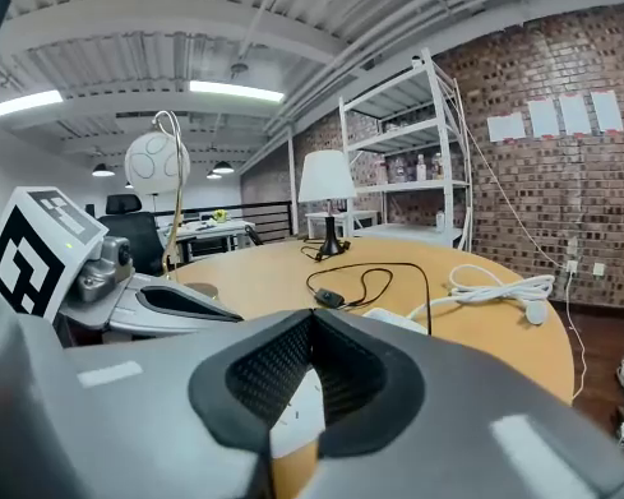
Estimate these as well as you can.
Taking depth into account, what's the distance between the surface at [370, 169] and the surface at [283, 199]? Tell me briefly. That's roughly 2.36 meters.
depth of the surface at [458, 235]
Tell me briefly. I'd say 1.24 meters.
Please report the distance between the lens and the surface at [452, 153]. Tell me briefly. Its depth is about 1.25 meters.
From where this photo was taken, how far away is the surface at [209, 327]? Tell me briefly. The depth is 0.14 meters.
